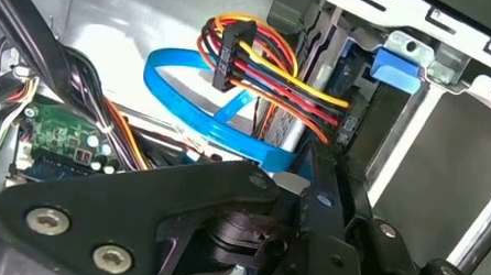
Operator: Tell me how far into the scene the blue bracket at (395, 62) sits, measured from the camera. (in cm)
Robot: 15 cm
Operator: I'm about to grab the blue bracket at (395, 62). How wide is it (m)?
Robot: 0.01 m
